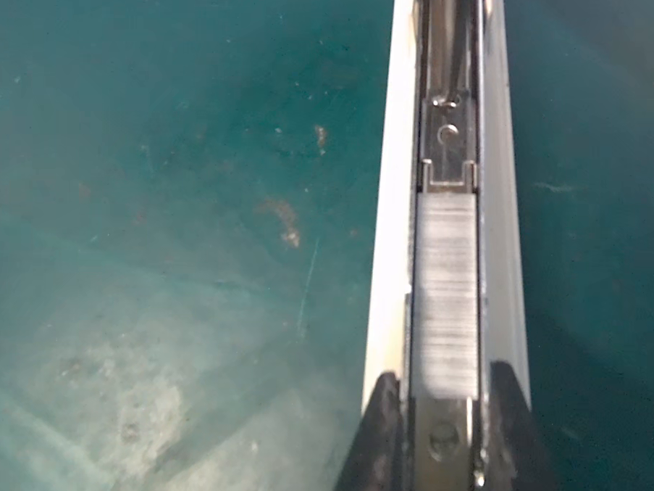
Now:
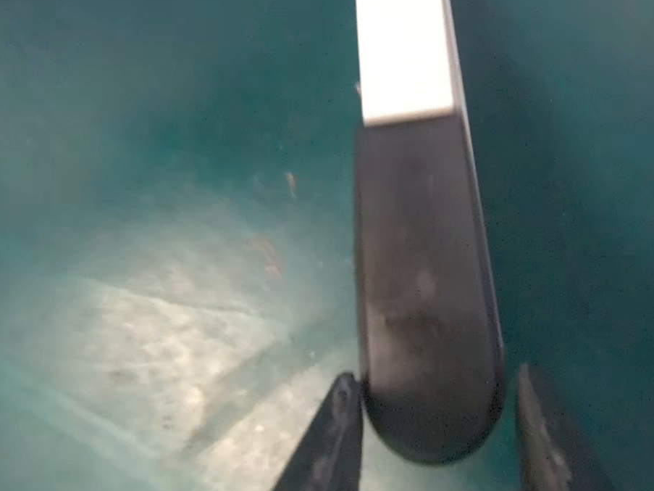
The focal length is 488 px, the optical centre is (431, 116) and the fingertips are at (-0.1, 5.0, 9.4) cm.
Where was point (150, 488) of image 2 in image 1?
out of view
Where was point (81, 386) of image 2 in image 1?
[24, 377]
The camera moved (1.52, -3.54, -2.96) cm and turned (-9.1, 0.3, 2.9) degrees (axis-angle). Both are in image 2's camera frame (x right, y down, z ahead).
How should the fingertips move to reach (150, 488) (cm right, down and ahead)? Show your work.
Match in image 1: out of view, so can't triangulate
Depth by eye ≈ 14.5 cm
Right of the camera ≈ -8.4 cm
Down from the camera ≈ 10.4 cm
Offset = (right, down, depth) − fingertips = (-8.4, 10.4, 14.5) − (-0.1, 5.0, 9.4) = (-8.3, 5.4, 5.1) cm
If I closed now, would that point be between the fingertips? no
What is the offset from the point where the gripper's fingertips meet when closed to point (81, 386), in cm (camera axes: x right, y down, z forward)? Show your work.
Match in image 1: (24, 377)
Lens distortion: small
With the camera's turn undone = (24, 377) rotated by (9.1, -0.3, -2.9) degrees = (59, 304)
Disparity in y = 304 − 386 = -82 px
Pixels from centre = 304 − 116 = 188 px
Depth = (focal length × move down − pixels from centre × move ahead) ÷ disparity = (488 × (-3.54) − 188 × (-2.96)) ÷ (-82) = (-1727.52 − (-556.48)) ÷ (-82) = -1171.04 ÷ (-82) = 14.3 cm
Right of the camera ≈ -10.3 cm
Down from the camera ≈ 7.4 cm
Offset = (right, down, depth) − fingertips = (-10.3, 7.4, 14.3) − (-0.1, 5.0, 9.4) = (-10.2, 2.4, 4.9) cm
If I closed now, would that point be between the fingertips? no
